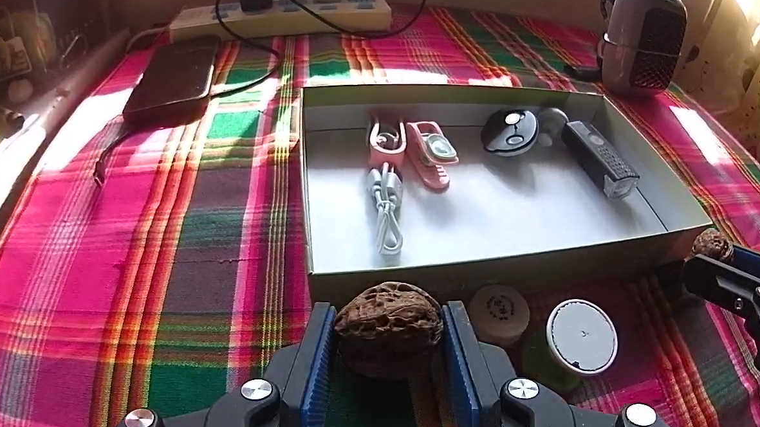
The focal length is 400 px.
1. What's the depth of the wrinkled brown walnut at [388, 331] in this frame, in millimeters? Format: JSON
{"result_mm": 102}
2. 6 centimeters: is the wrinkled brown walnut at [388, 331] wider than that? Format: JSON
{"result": false}
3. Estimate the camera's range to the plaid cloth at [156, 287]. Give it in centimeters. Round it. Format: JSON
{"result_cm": 17}
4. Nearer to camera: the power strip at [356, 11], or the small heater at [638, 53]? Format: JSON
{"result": "small heater"}
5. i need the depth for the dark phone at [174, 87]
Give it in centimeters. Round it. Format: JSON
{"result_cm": 28}
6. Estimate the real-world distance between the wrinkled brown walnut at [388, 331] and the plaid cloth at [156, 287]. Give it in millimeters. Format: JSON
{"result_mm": 134}
